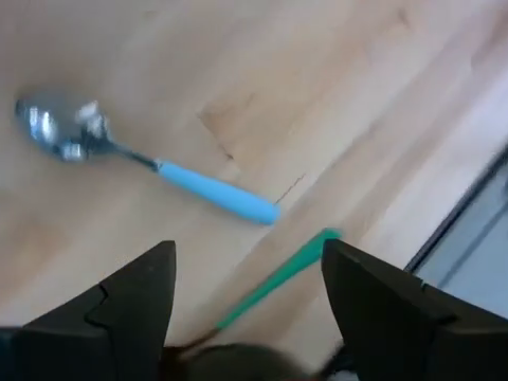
### How much up or down, in end-effector terms, separates the jaws' aim from the spoon? Roughly is fine. Reply in plain English.
Offset is 0.03 m up.

### Which way should the end effector shift to line up with the spoon, left or right? Reply in plain English.
It's left for the spoon.

### How far does the TCP still need to travel forward to reach the level of the spoon? Roughly is fine. Reply in plain English.
0.06 m forward.

### If we only count the gripper's forward direction, how far is the light blue handle from the fingertips? Roughly is fine. Reply in plain English.
0.09 m ahead.

